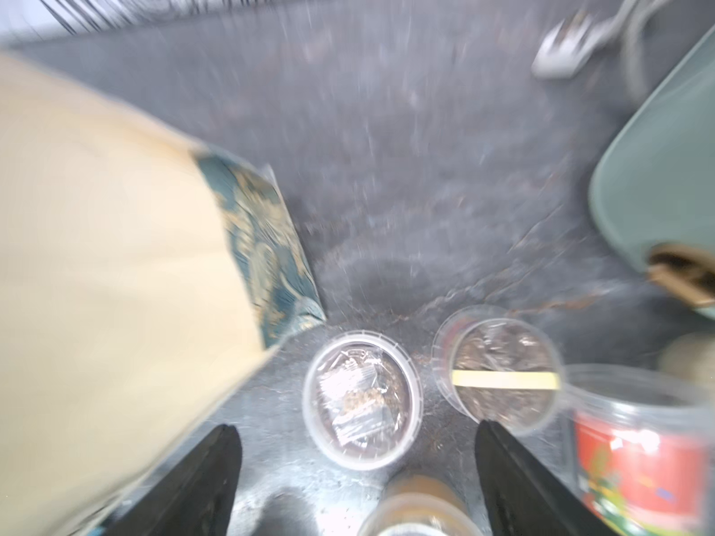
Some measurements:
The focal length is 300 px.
Could you work out how far sideways the hand needs to shift to line up with the pale green toaster @ (702,161)?

5.9 inches to the right

Need the left-right offset of the red-labelled jar @ (632,441) wrt the fingertips.

5.2 inches to the right

Find how much the pale green toaster @ (702,161) is above or below the end effector axis, per the wrist camera.

2.7 inches up

